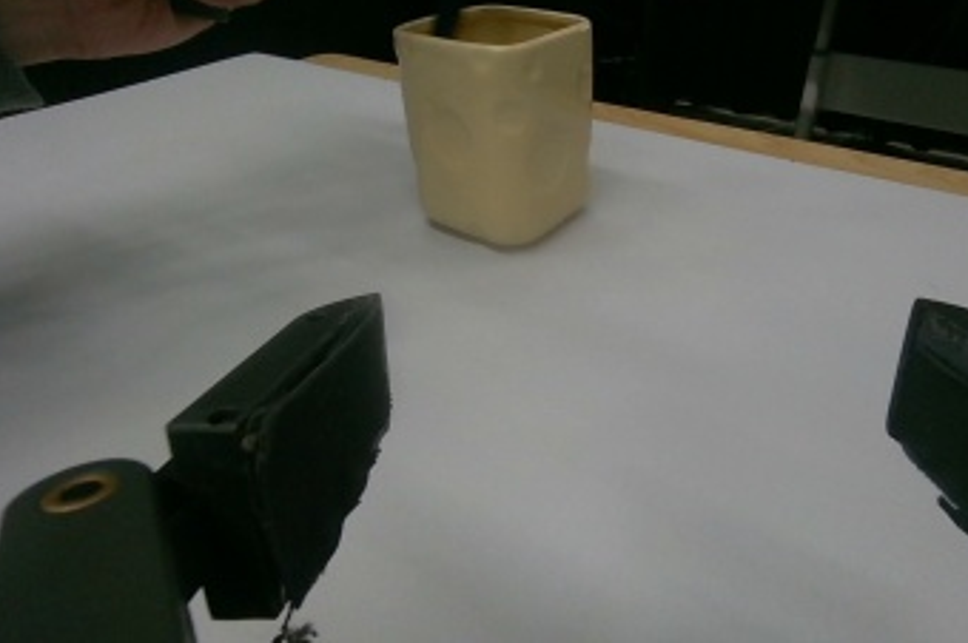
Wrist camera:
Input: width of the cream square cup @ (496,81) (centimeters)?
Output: 9.7cm
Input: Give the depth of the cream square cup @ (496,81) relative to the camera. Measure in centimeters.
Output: 28.7cm
